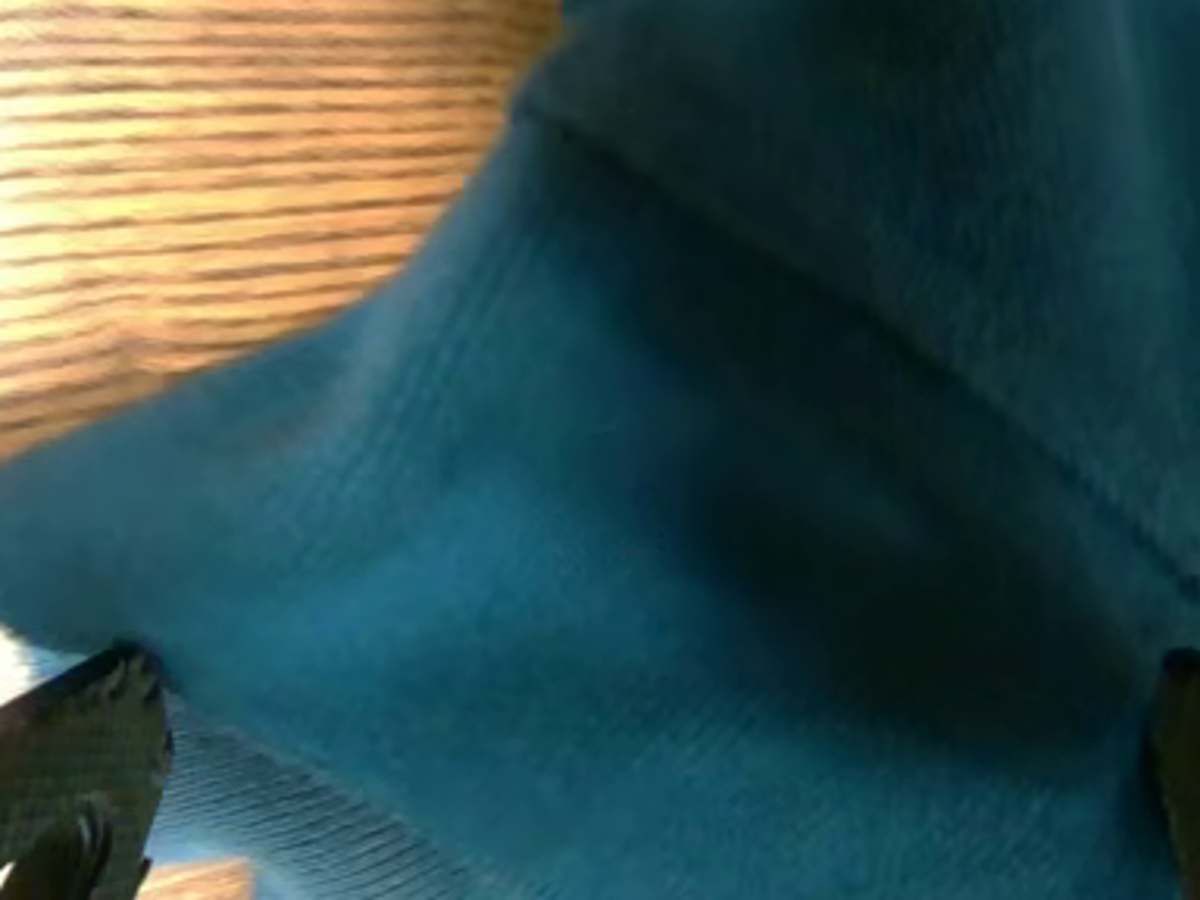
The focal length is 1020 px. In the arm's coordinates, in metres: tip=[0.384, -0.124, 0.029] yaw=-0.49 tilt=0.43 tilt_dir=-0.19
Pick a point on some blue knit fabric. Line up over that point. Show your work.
Blue knit fabric: at (1020, 317)
Going straight down, the gripper lands at: (643, 682)
Offset right in the picture ≈ 0.035 m
Offset up in the picture ≈ 0.034 m
Picture right, in the arm's axes = (cos(yaw), sin(yaw)) = (cos(-0.49), sin(-0.49)) = (0.882, -0.471)
Picture up, in the arm's axes = (-sin(yaw), cos(yaw)) = (0.471, 0.882)
Move = offset right × picture right + offset up × picture up = 0.035 × (0.882, -0.471) + 0.034 × (0.471, 0.882) = (0.047, 0.014) m
Target = tip + move = (0.384, -0.124) + (0.047, 0.014) = (0.431, -0.110) m
Length of the move = √(0.047² + 0.014²) = 0.049 m
Lined up before moving (within 0.02 m)? 0.049 ≥ 0.02, so no
